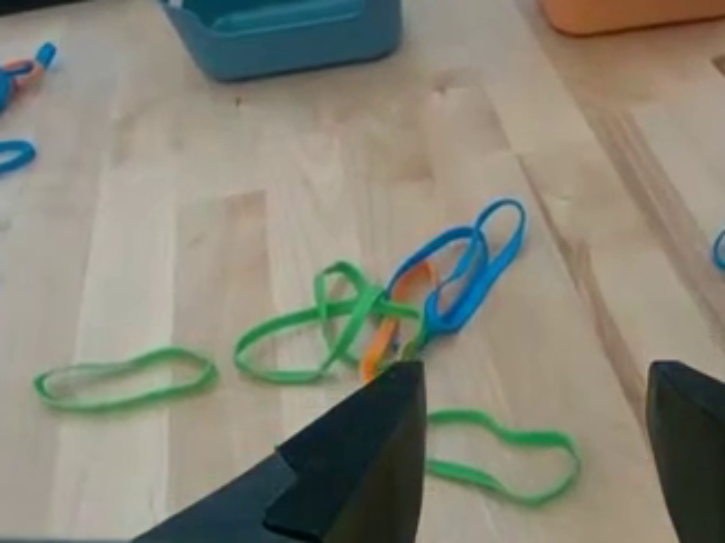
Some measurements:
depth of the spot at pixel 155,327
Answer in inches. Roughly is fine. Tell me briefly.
About 14 in.

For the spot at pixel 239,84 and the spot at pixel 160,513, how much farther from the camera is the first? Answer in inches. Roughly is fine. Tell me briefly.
About 8 in.

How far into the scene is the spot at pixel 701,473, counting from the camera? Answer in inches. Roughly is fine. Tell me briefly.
Estimated at 3 in.

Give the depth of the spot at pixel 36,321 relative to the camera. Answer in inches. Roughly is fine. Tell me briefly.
I'd estimate 15 in.

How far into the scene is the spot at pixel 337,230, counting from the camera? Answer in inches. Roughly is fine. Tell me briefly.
Looks like 15 in.

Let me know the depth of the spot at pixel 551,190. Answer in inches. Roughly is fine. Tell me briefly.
Close to 14 in.

